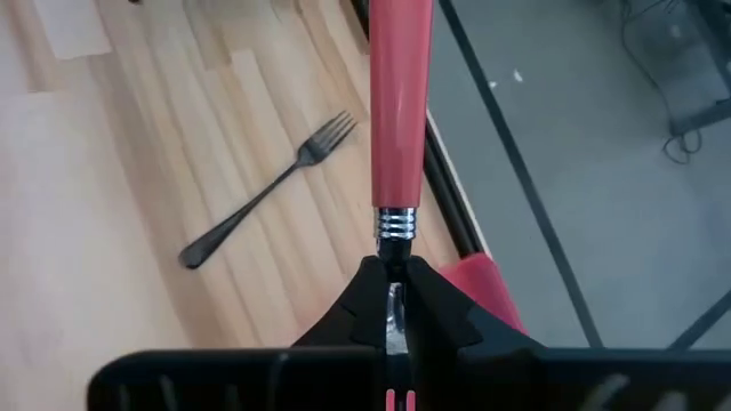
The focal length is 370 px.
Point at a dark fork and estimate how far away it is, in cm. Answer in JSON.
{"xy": [323, 142], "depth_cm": 37.6}
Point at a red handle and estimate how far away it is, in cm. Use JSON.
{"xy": [396, 38], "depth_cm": 9.6}
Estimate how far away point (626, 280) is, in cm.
168.4
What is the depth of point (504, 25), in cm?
173.9
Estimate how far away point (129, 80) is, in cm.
32.2
